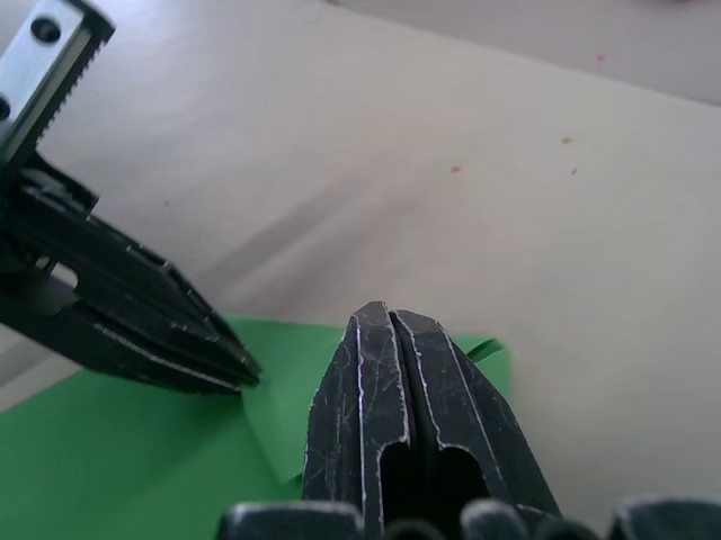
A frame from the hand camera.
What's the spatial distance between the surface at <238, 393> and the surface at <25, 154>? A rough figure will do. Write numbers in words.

Eight centimetres.

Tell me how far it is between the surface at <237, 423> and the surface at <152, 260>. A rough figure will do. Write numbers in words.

Five centimetres.

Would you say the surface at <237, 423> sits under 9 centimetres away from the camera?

No.

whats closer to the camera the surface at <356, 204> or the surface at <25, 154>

The surface at <25, 154>.

